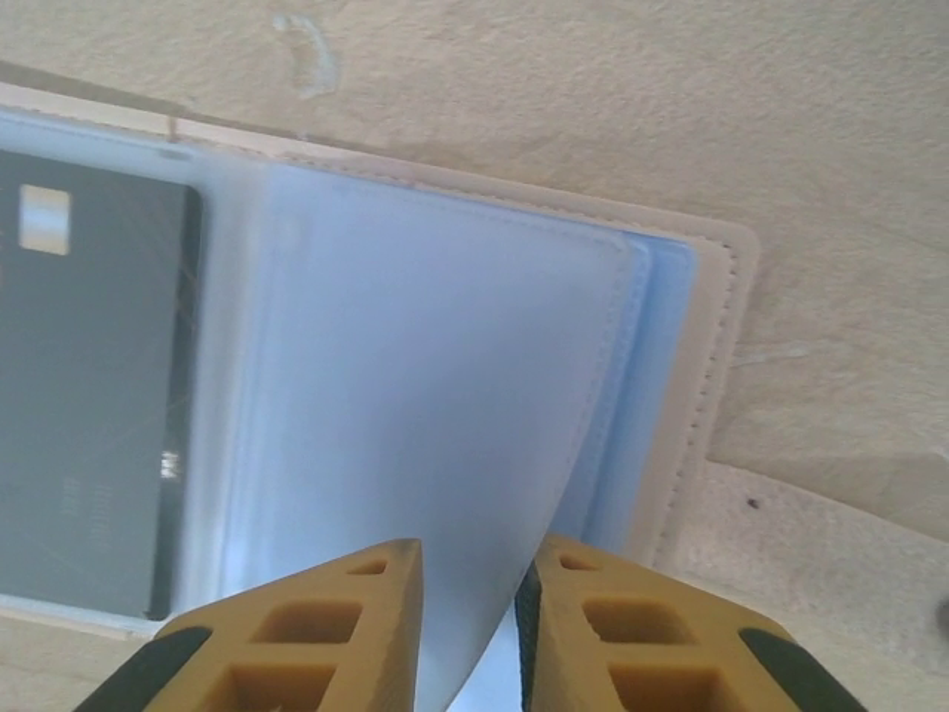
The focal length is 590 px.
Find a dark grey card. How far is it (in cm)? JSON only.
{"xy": [89, 401], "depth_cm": 10.9}
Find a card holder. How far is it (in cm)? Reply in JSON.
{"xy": [445, 341], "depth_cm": 9.9}
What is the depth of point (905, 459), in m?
0.10
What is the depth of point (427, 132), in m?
0.10
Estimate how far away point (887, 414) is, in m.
0.10
